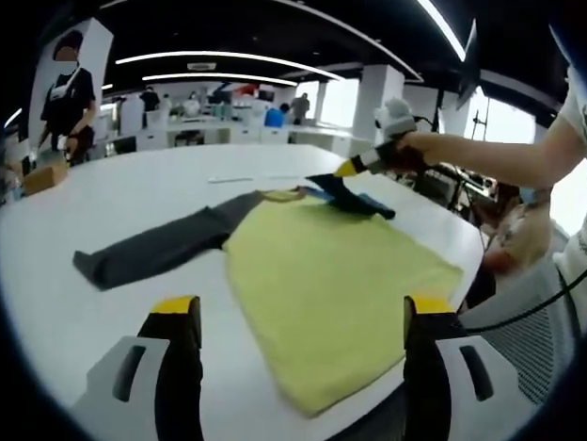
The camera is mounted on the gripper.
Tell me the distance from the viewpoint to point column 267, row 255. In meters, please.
0.285 m

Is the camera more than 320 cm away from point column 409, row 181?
no

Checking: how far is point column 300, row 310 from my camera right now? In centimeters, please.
21.0 cm

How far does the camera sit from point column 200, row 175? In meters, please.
0.550 m

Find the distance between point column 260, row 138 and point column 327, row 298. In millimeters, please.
2437 mm

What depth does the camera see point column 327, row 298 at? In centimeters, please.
23.0 cm

